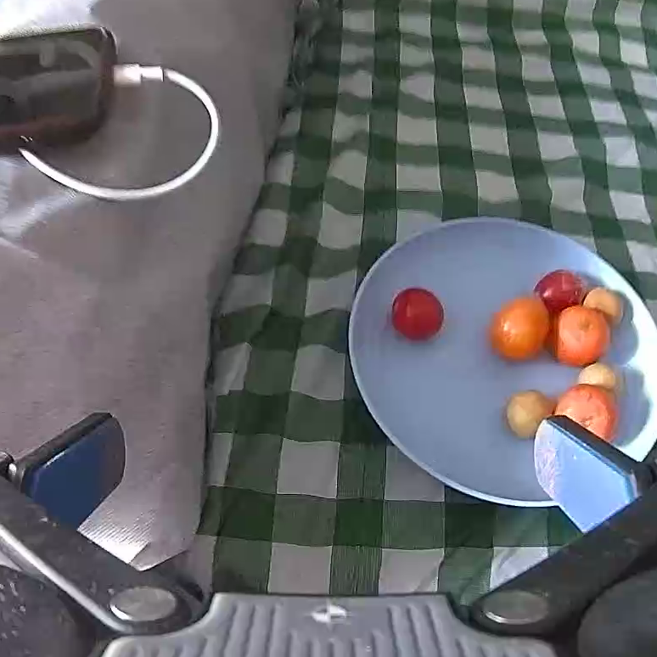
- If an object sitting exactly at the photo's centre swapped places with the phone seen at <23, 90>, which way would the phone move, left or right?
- Right.
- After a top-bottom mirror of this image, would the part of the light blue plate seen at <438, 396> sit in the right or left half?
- Right.
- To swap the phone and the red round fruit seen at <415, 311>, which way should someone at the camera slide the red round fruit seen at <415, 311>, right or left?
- Left.
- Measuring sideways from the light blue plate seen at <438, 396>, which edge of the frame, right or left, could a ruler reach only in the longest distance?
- Left.
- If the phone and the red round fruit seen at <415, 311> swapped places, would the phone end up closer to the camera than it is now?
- No.
